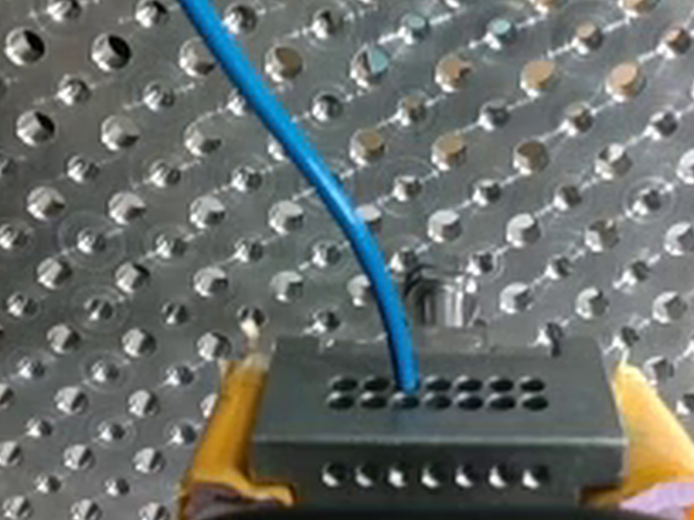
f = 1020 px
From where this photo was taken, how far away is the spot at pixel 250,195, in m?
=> About 0.258 m
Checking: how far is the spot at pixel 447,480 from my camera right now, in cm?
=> About 11.3 cm
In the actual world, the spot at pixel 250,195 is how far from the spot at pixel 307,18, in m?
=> About 0.048 m
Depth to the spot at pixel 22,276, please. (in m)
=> About 0.275 m
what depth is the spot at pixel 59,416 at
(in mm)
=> About 295 mm
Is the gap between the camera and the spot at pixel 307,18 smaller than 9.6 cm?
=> Nope
